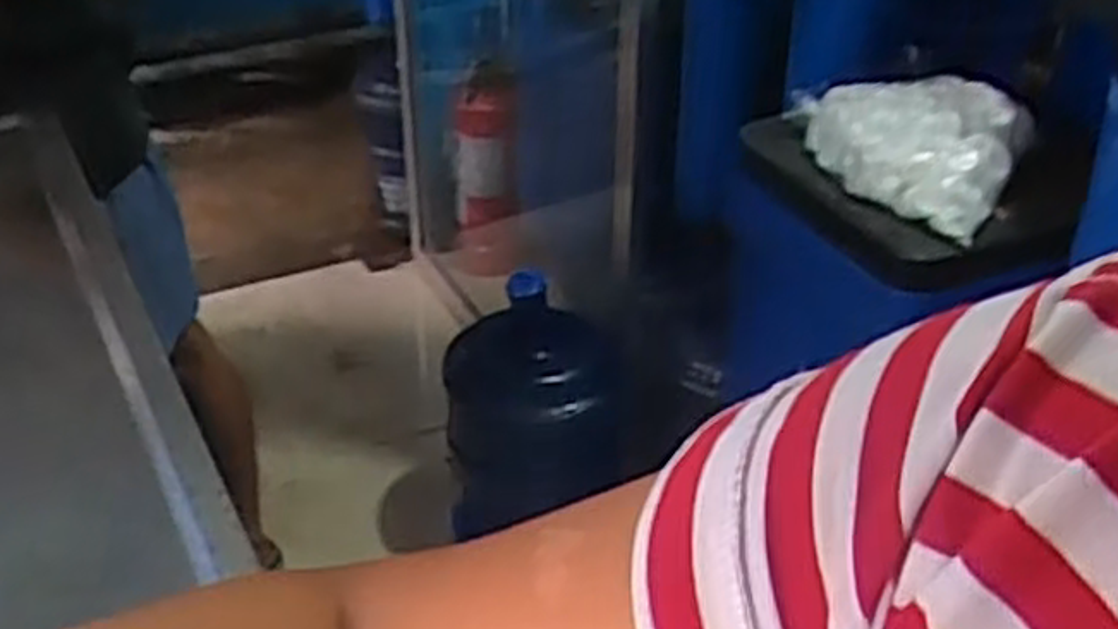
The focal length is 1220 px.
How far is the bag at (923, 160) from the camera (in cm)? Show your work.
Opposite edges: (792, 94), (1003, 193)
Actual size ≈ 24.3 cm
Apparent size = √((1003 − 792)² + (193 − 94)²) = 233 px
Distance from the camera = focal length × actual size / apparent size = 1220 × 24.3 / 233 = 127.2 cm
